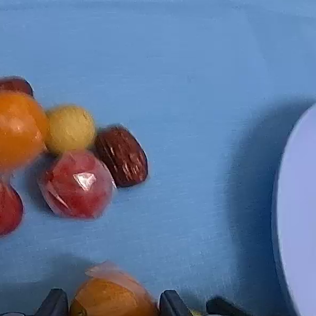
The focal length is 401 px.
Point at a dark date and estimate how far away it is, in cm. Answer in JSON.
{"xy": [122, 156], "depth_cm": 20.0}
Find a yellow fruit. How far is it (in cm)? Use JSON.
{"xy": [70, 129], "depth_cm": 19.0}
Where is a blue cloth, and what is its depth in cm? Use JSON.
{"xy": [155, 32], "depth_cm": 24.4}
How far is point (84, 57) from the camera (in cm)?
22.6
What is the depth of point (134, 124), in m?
0.223
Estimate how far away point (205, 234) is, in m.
0.215
